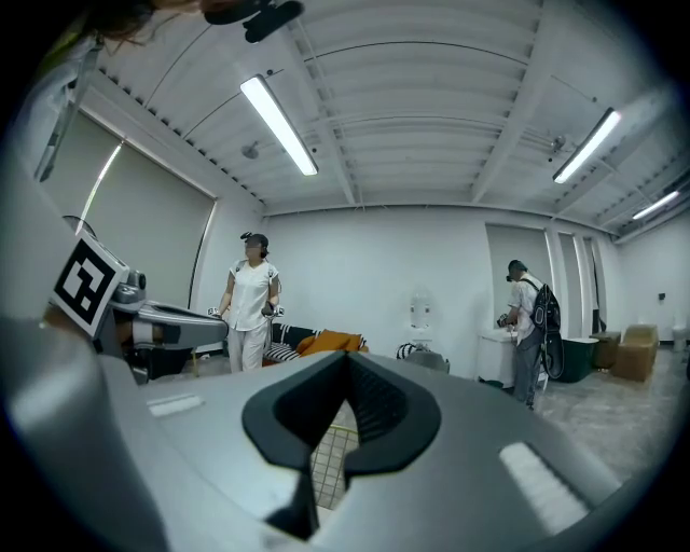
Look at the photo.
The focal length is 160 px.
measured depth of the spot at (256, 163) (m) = 1.9
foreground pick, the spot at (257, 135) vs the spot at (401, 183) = spot at (257, 135)
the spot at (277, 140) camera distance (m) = 1.6
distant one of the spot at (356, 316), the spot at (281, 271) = spot at (281, 271)
